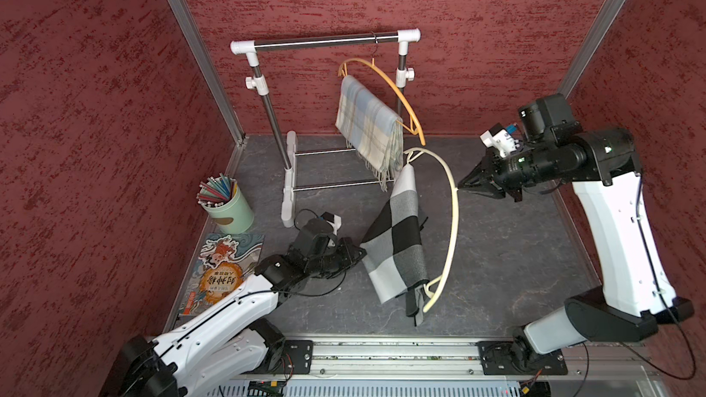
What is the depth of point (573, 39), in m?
0.961
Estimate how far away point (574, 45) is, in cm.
97.3
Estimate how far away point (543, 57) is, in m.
1.005
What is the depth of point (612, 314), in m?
0.416
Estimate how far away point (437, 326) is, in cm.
80.4
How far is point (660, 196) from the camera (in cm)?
73.4
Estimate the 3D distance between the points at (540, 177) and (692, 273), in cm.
49.3
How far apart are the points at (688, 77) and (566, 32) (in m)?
0.360
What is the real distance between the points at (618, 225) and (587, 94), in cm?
76.5
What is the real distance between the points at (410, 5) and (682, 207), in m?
0.815
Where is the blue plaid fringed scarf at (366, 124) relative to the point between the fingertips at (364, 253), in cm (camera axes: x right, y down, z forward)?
0.1, -34.6, 12.4
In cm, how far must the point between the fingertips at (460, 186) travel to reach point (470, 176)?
3.1
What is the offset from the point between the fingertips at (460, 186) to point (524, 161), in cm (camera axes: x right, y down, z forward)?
7.1, -4.9, -11.5
